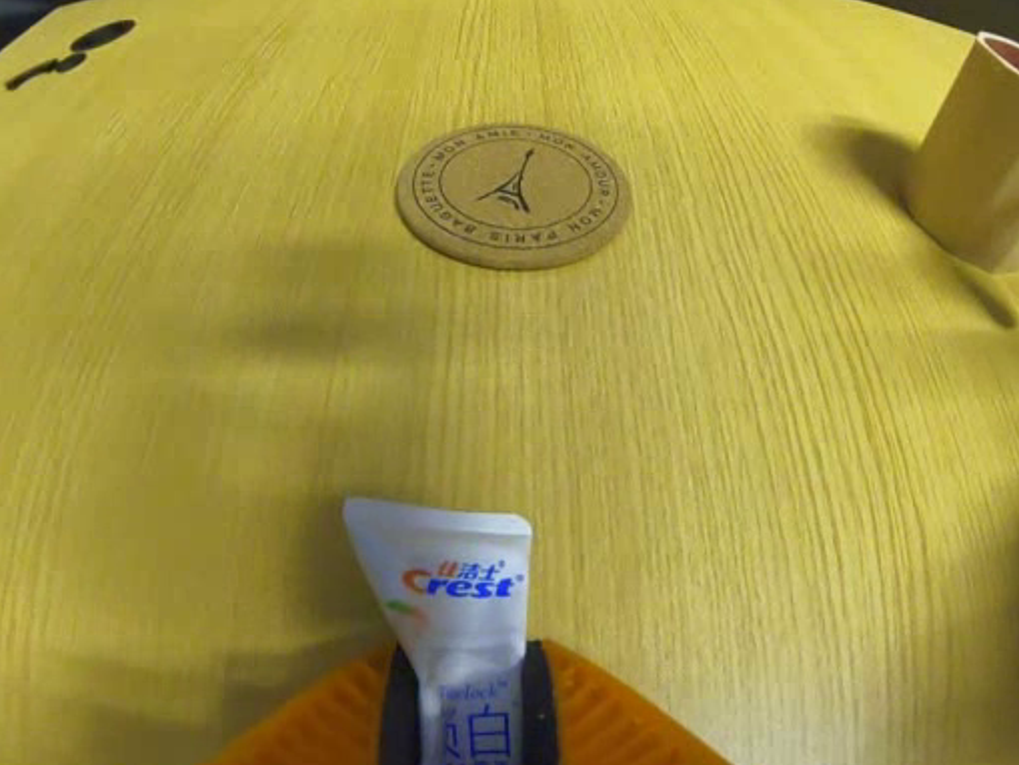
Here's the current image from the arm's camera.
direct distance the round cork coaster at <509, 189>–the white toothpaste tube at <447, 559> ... 18 cm
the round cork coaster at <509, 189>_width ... 9 cm
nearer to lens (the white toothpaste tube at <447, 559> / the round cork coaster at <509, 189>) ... the white toothpaste tube
